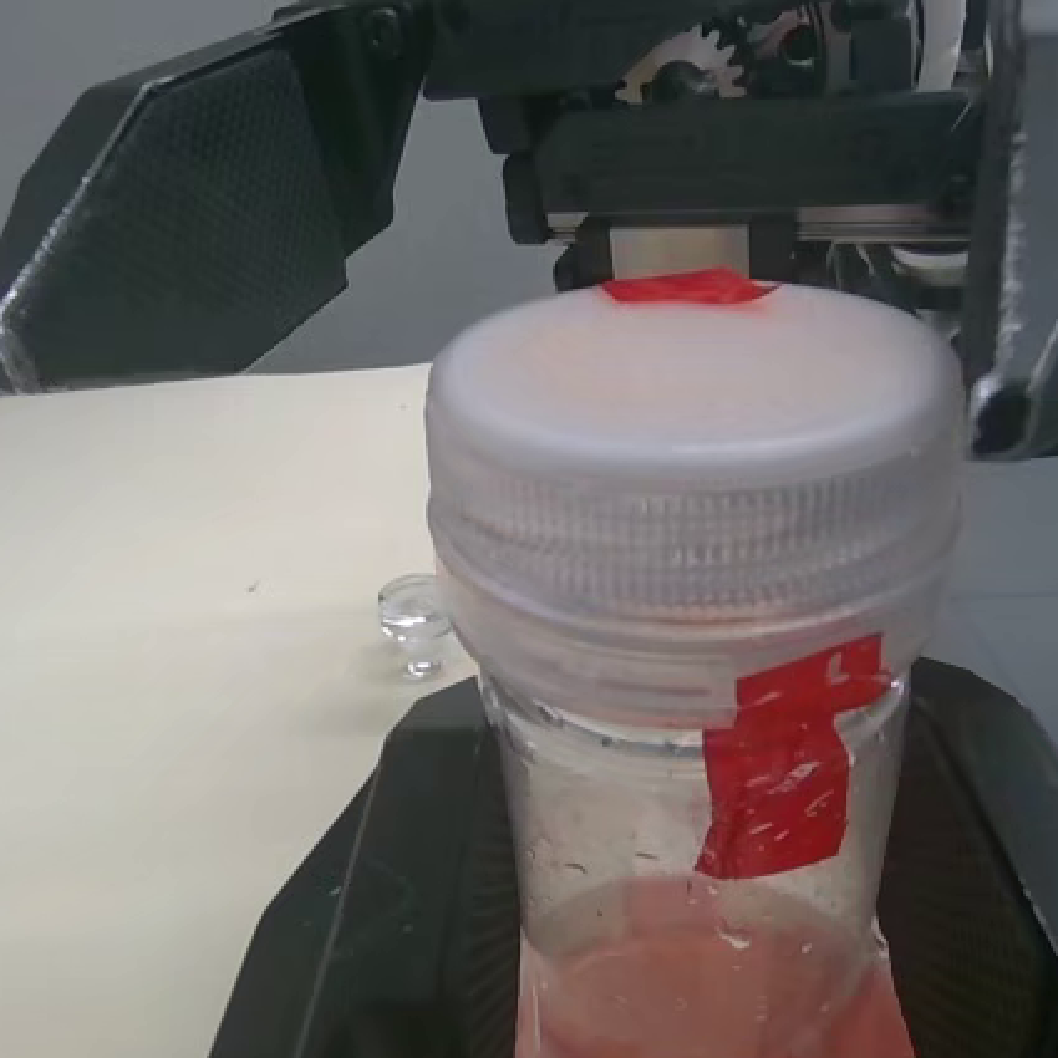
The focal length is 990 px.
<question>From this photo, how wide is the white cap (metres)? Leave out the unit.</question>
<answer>0.034</answer>
